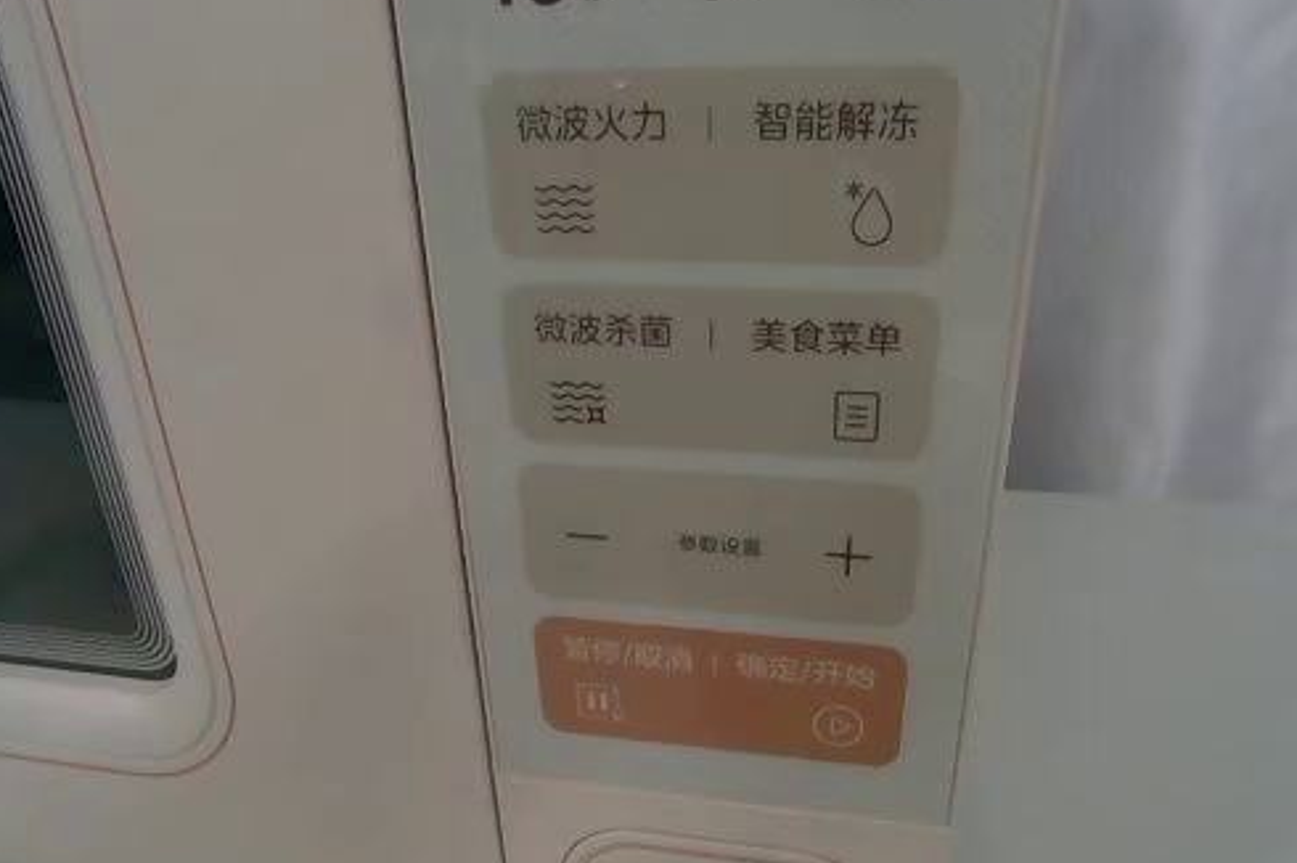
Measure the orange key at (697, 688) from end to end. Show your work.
Physical size ≈ 5.8 cm
Edges: (539, 674), (903, 708)
Size in pixels = √((903 - 539)² + (708 - 674)²) = 366 px
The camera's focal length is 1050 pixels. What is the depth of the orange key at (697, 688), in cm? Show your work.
Depth = focal length · physical size / size in pixels = 1050 · 5.8 / 366 = 16.6 cm
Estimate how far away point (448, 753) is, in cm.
18.6
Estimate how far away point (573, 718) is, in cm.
17.5
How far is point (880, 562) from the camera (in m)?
0.150
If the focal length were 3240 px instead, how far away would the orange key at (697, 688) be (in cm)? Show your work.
Depth = focal length · physical size / size in pixels = 3240 · 5.8 / 366 = 51.3 cm
